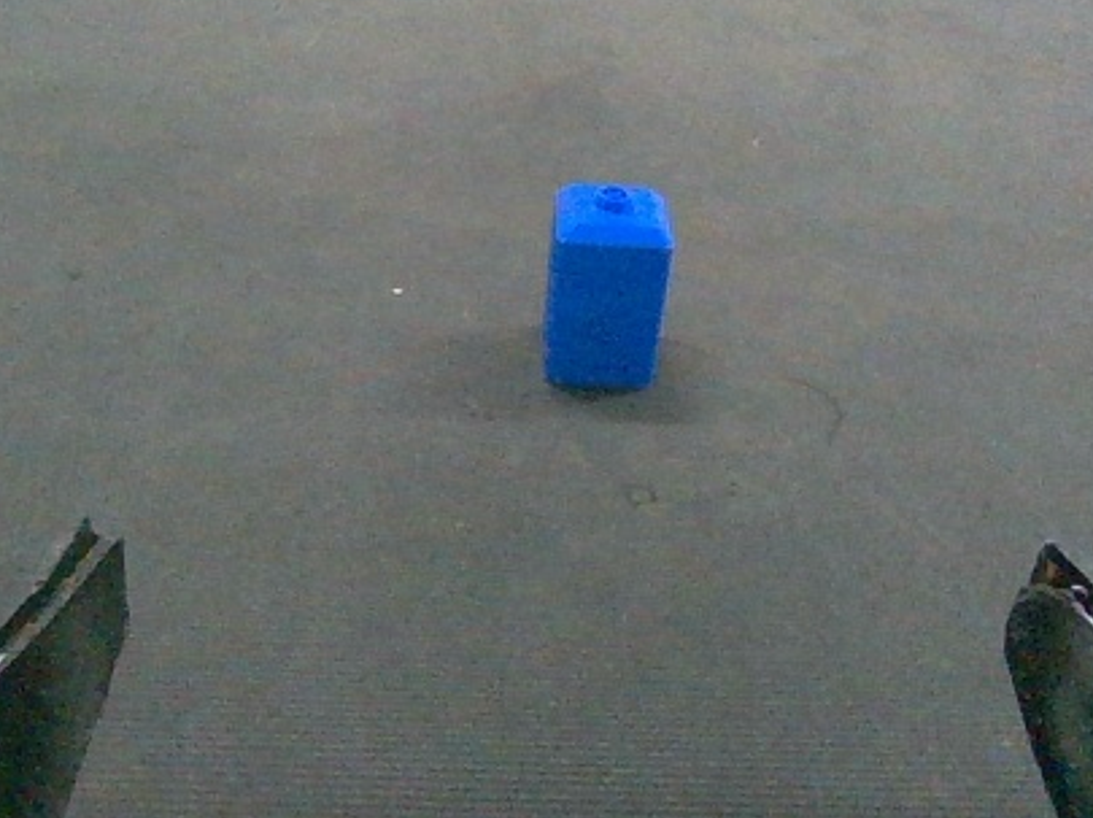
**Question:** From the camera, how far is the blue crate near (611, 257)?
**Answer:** about 419 millimeters

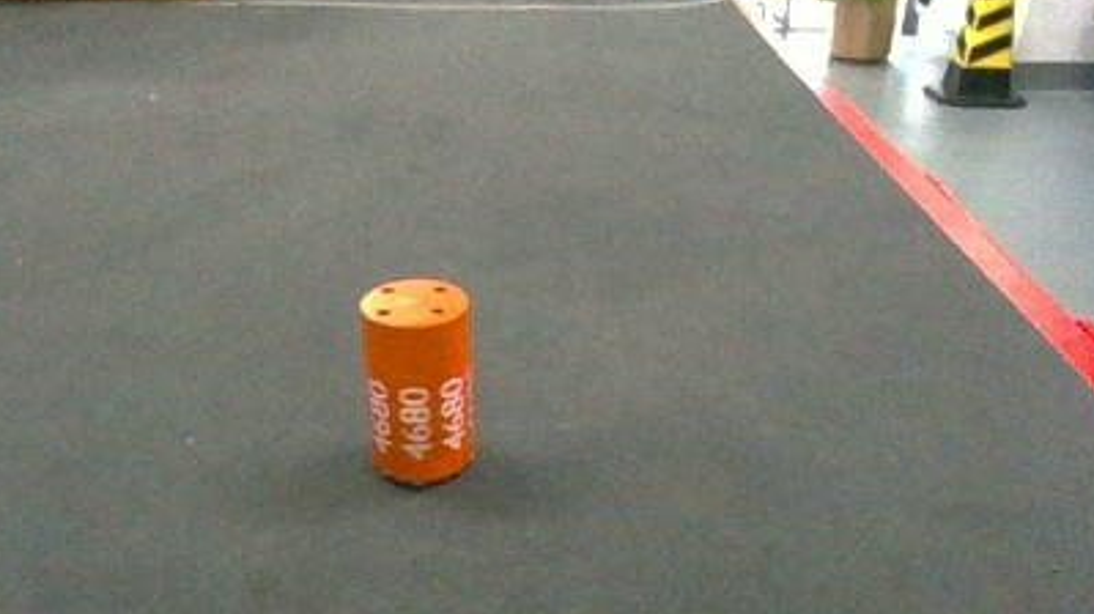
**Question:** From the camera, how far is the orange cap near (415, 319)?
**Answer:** about 434 millimeters

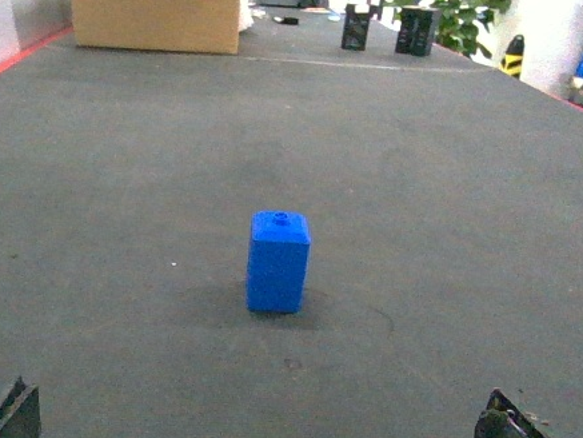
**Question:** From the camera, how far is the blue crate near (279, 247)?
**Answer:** about 419 millimeters

